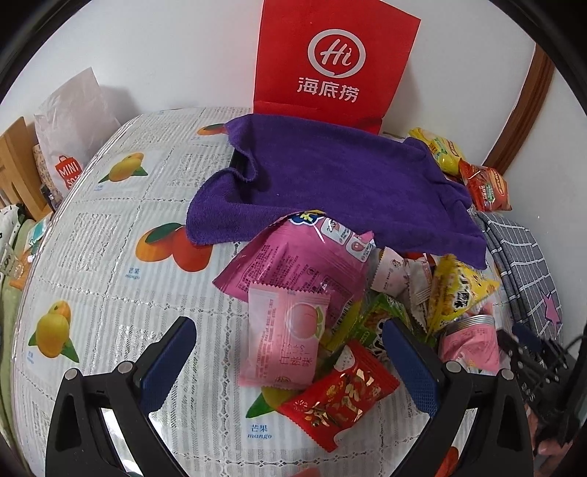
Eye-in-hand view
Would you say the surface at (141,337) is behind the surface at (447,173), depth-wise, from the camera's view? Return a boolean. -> false
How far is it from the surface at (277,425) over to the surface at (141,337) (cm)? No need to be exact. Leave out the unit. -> 13
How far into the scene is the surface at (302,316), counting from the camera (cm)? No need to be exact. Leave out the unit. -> 14
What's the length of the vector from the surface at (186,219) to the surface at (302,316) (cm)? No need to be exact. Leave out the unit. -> 14
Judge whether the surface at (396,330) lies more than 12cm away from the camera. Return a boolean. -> false
